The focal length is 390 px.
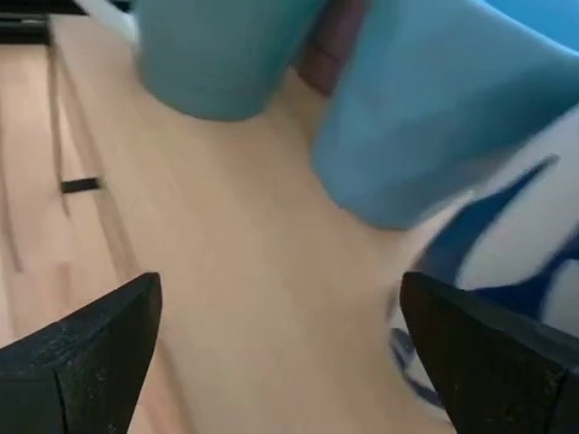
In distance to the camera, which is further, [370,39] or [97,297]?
[97,297]

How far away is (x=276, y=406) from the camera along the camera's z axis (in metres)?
0.123

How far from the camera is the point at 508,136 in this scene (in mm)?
139

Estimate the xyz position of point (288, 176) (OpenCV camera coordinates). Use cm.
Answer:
(-0.1, -1.9, 18.5)

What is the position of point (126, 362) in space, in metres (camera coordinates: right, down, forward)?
(-0.035, 0.031, 0.080)

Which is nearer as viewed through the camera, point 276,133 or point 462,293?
point 462,293

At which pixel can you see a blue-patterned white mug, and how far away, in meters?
(542, 265), 0.092 meters

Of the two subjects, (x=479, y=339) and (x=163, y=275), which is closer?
(x=479, y=339)

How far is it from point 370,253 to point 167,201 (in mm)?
90

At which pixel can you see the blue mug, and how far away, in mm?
[445,109], 137 mm

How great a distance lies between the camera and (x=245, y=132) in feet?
0.631

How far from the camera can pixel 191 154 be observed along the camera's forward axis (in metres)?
0.171

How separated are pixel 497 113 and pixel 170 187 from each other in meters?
0.119

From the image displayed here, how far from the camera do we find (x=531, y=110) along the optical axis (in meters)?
0.128

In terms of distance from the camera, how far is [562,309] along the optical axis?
0.090 meters

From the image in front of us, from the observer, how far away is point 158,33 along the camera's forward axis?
0.160 meters

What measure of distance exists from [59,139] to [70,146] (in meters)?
0.012

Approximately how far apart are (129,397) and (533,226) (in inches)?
3.85

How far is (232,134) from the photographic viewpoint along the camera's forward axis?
0.617 ft
